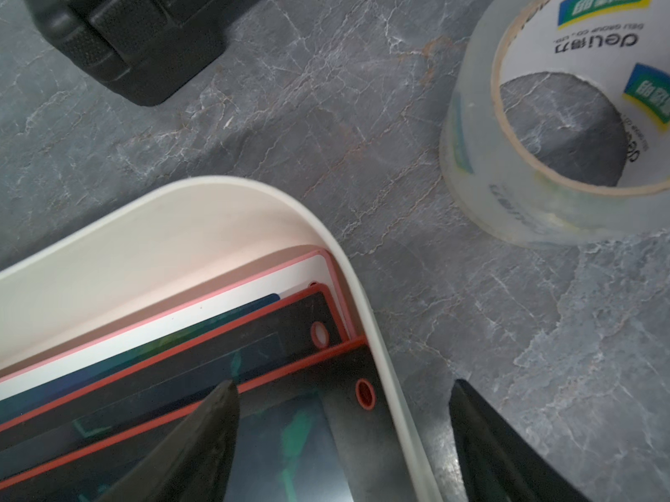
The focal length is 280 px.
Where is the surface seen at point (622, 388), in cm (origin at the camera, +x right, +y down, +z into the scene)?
(13.0, 5.8, 12.3)

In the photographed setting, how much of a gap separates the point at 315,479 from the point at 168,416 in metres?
0.067

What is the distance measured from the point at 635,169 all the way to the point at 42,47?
15.23 inches

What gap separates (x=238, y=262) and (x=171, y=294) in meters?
0.039

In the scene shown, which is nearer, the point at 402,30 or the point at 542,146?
the point at 542,146

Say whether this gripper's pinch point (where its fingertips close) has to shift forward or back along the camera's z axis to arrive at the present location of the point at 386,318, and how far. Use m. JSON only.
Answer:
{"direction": "forward", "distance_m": 0.049}

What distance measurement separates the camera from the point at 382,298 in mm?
147

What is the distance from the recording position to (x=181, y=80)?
0.188 m

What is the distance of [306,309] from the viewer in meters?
0.123

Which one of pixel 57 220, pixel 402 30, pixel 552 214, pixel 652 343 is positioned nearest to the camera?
pixel 552 214

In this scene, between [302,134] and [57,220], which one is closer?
[302,134]

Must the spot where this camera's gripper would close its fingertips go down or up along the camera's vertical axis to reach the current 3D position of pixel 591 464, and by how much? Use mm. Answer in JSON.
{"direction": "down", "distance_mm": 40}

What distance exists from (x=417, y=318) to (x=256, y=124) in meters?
0.143

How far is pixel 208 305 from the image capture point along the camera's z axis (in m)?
0.139

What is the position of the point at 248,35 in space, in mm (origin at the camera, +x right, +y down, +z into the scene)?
(-57, -132, 185)

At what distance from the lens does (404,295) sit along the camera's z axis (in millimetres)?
145

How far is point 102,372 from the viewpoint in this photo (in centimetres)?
14.4

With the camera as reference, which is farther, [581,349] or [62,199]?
[62,199]

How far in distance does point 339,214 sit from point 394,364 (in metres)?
0.079

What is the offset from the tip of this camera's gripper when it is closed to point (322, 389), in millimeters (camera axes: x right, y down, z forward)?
(-9, 1, 14)

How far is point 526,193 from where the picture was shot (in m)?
0.099

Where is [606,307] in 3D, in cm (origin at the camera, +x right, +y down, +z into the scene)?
(12.8, 2.5, 12.8)

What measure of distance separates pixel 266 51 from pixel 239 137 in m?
0.057

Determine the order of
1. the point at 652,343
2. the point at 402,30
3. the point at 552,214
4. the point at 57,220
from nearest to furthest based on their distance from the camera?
the point at 552,214
the point at 652,343
the point at 402,30
the point at 57,220

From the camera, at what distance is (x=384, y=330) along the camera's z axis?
14.5 centimetres

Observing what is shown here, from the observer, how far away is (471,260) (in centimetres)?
14.1

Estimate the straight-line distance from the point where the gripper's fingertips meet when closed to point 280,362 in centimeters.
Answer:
3.8
